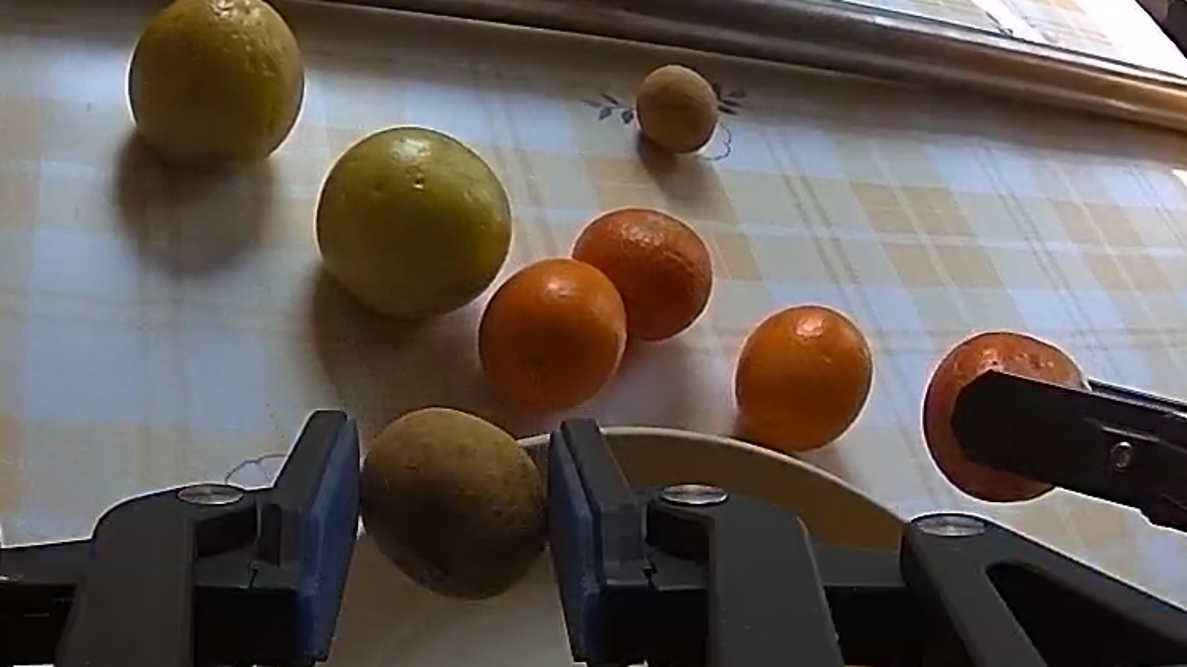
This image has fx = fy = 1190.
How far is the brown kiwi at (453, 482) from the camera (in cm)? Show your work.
True size ≈ 2.3 cm
Edges: (453, 409), (453, 598)
Size in pixels = 598 − 409 = 189 px
Depth = focal length × true size ÷ size in pixels = 1190 × 2.3 ÷ 189 = 14.5 cm
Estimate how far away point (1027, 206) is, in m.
0.423
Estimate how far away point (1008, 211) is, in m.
0.418
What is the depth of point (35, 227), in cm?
28.2
